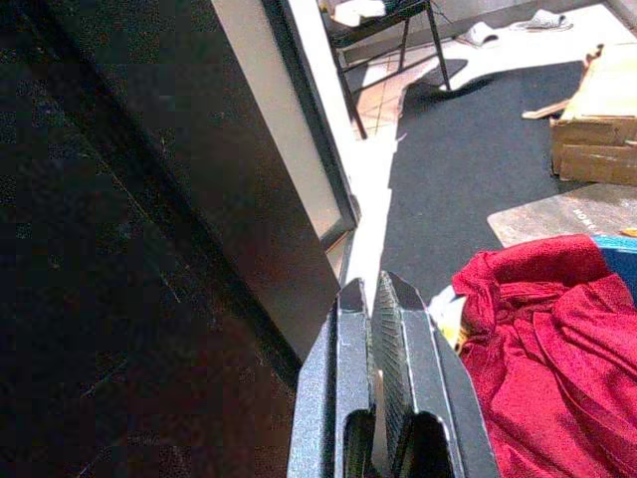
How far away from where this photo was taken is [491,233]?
1.09 m

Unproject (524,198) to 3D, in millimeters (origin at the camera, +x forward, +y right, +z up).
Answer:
(1146, 568, 118)

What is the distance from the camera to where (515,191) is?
1176 mm

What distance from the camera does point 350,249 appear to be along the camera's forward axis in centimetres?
120.7

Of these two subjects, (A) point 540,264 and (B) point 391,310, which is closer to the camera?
(B) point 391,310

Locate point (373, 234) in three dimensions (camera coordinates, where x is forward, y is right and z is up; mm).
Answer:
(1225, 153, 18)

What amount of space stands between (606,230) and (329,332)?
113.3cm

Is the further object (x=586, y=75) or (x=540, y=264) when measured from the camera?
(x=586, y=75)

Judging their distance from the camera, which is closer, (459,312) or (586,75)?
(459,312)

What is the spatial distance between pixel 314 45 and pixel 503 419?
97.8cm

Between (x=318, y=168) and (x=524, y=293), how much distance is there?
0.81 meters

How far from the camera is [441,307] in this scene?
350mm

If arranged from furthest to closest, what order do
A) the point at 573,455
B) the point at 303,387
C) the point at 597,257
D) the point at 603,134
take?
the point at 603,134 > the point at 597,257 > the point at 573,455 > the point at 303,387

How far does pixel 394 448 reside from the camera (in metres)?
0.07

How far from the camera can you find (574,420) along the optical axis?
284 mm

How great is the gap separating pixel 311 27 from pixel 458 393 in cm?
110.9

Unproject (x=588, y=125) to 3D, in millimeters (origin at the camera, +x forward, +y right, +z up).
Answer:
(990, 648, 280)

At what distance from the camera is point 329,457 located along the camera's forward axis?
0.06 meters

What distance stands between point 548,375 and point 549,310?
7.9cm

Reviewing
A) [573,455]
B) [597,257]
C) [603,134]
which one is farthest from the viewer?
[603,134]

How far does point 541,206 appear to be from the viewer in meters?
1.10

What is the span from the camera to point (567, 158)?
1.08 meters

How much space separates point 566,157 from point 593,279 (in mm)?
858
